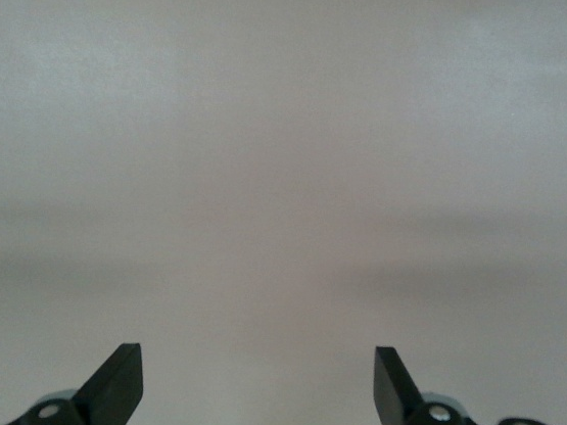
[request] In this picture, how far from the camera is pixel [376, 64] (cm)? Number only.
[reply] 47.6
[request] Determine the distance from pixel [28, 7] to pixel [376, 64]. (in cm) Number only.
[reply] 41.8
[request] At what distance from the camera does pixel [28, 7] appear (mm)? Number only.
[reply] 465
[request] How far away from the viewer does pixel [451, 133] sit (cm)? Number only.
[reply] 49.1
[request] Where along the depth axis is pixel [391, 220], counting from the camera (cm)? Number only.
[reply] 51.4
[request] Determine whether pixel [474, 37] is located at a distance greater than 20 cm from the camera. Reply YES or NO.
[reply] YES.
